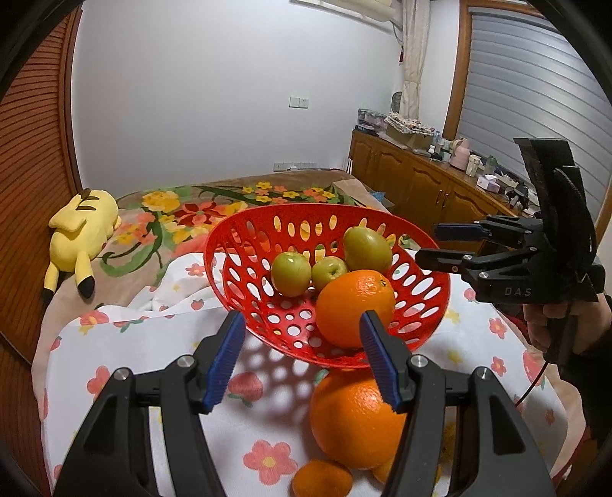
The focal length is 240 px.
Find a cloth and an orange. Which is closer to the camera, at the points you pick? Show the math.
Cloth: pixel (260, 420), depth: about 17.1 cm
Orange: pixel (358, 292), depth: about 20.8 cm
Compare the depths: 17.1 < 20.8
Answer: cloth
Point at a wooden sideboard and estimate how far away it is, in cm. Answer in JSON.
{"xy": [430, 192], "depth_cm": 139.4}
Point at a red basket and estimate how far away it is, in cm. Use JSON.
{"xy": [251, 237], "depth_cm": 27.2}
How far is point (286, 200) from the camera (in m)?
1.117
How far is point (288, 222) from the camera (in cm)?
31.0
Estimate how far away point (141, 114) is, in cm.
122.2
